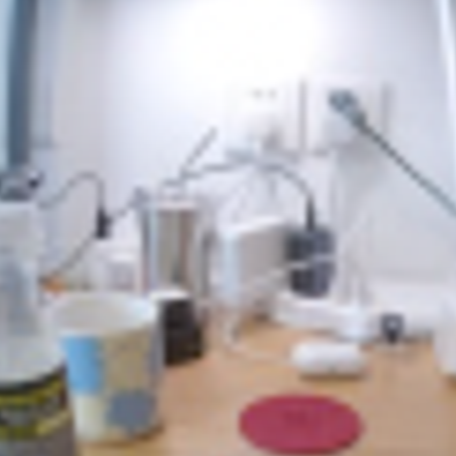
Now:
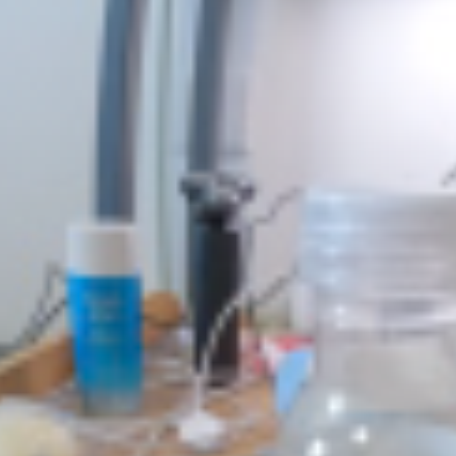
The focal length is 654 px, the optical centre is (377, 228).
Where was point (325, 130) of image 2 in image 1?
[114, 120]
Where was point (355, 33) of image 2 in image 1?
[136, 37]
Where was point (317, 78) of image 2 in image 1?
[107, 77]
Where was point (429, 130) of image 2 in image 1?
[198, 116]
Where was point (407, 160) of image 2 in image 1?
[181, 143]
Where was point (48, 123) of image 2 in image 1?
out of view
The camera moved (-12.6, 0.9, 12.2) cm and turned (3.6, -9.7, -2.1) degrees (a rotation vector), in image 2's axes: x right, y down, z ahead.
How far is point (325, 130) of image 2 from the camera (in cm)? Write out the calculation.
In image 1: (114, 120)
Lens distortion: too large to triangulate
Depth ≈ 64.1 cm
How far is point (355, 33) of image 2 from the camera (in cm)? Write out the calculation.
In image 1: (136, 37)
Lens distortion: too large to triangulate
Depth ≈ 62.3 cm
